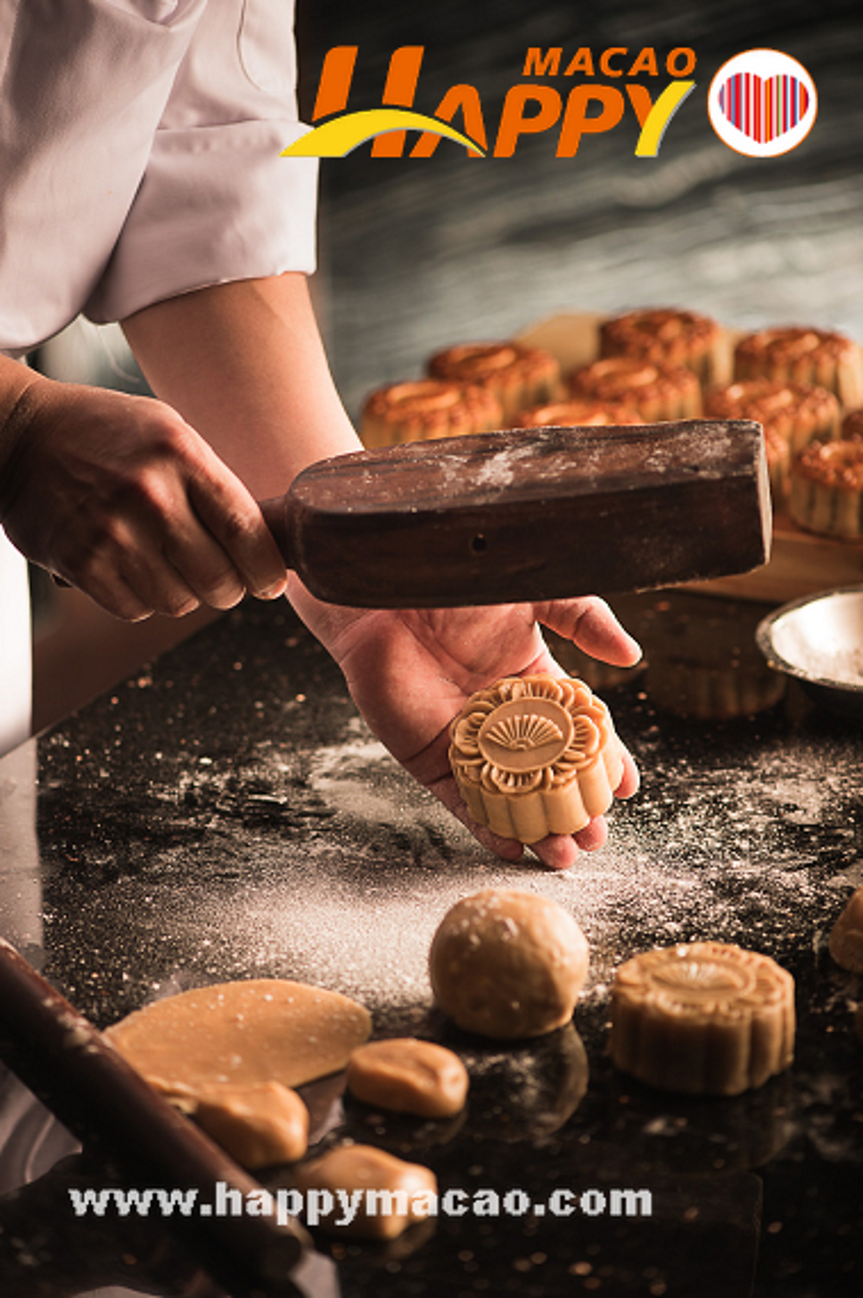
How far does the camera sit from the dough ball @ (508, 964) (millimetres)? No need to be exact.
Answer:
741
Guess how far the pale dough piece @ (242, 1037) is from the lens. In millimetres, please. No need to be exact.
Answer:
742
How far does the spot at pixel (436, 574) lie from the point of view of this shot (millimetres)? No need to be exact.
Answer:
767
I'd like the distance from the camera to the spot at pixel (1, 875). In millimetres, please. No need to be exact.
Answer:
867
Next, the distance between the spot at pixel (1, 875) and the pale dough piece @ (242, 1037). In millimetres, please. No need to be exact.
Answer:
175
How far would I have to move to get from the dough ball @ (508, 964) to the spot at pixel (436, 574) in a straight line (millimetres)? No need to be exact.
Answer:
148
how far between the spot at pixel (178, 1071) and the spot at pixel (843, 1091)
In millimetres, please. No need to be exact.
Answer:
236
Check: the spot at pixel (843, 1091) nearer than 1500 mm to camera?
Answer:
yes
